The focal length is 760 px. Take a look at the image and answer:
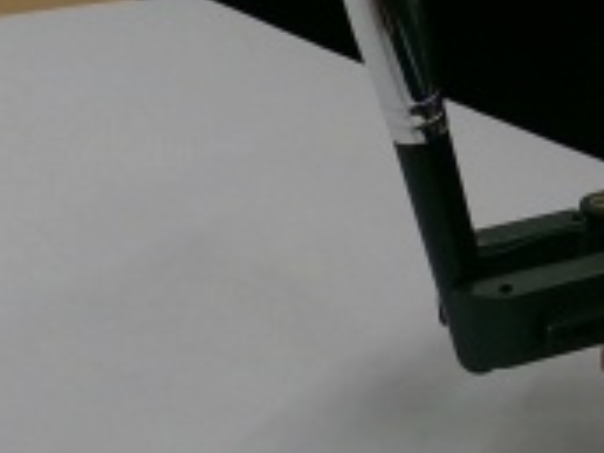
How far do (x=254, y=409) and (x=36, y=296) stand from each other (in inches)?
3.27

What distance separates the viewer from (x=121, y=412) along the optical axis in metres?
0.212

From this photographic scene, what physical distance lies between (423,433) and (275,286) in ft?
0.265

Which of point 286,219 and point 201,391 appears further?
point 286,219

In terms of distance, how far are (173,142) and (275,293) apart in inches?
4.78

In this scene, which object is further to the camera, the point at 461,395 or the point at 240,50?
the point at 240,50

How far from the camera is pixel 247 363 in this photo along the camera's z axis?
0.800 feet

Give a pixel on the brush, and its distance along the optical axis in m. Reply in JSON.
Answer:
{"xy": [405, 82], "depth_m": 0.154}

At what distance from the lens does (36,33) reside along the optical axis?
45.7 centimetres

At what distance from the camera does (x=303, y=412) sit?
0.230 m

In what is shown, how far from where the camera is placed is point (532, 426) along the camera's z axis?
0.251 meters

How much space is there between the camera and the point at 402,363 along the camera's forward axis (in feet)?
0.864

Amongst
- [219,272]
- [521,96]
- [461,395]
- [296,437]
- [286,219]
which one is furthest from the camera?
[521,96]

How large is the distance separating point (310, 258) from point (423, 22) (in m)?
0.167

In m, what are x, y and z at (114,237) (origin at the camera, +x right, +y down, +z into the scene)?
(-0.072, 0.004, 0.288)

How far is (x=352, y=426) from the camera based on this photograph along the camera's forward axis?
0.756 ft

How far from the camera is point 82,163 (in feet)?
1.091

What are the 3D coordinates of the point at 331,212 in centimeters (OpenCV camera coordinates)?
(1.3, -0.6, 34.5)
